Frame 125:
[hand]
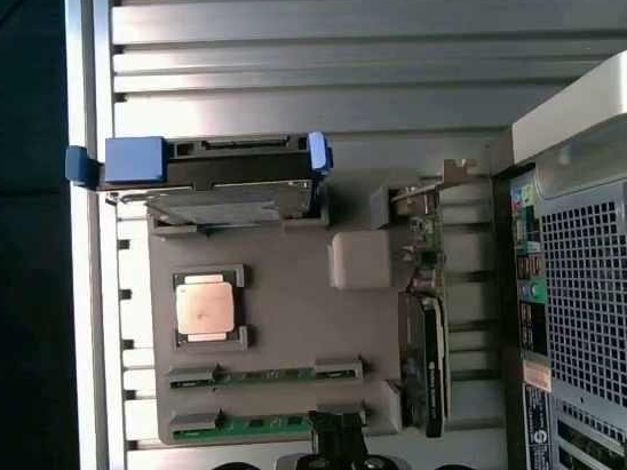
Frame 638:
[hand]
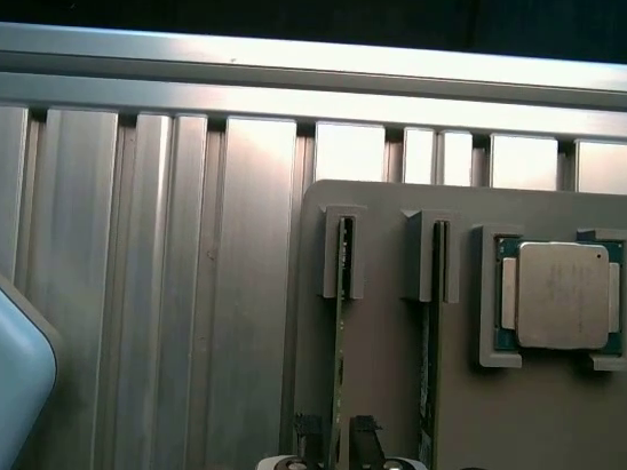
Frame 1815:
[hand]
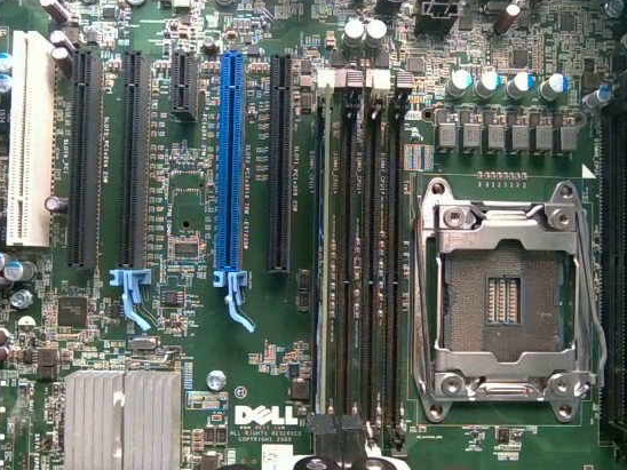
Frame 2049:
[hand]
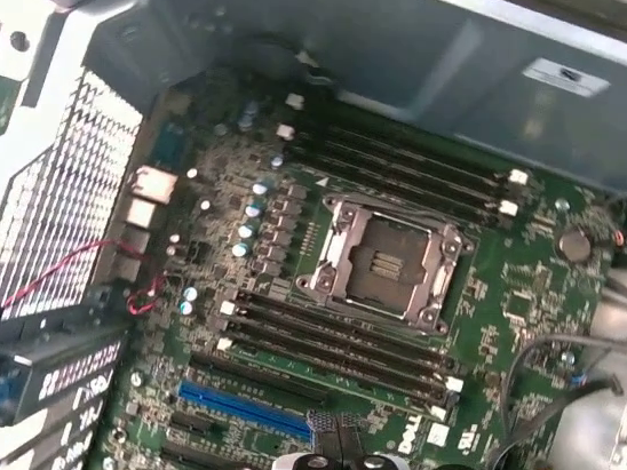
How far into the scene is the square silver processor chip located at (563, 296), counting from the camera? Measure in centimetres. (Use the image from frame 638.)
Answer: approximately 17.8 cm
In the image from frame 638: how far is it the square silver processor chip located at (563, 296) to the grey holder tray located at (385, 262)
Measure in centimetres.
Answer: approximately 7.2 cm
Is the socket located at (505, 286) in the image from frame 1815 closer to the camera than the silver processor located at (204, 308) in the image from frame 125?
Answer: yep
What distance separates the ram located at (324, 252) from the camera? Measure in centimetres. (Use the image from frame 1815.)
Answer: approximately 18.7 cm
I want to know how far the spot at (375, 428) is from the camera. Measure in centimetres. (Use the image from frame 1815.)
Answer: approximately 18.3 cm
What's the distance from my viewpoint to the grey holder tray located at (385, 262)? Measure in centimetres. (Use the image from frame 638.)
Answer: approximately 19.2 cm
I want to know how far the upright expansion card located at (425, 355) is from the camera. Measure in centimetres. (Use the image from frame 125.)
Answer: approximately 27.8 cm
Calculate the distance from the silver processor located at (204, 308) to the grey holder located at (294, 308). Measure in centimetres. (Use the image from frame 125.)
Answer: approximately 6.9 cm
